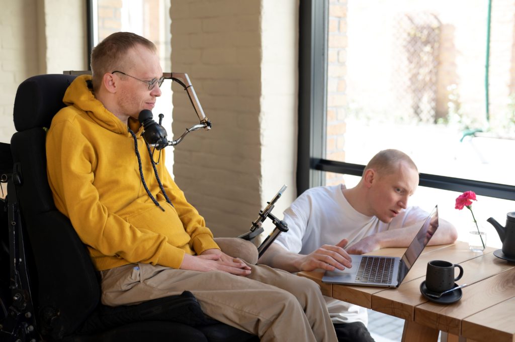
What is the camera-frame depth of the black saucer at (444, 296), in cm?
161.5
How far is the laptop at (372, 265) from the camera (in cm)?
180.6
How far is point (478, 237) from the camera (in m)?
2.104
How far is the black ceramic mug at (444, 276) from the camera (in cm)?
163.1
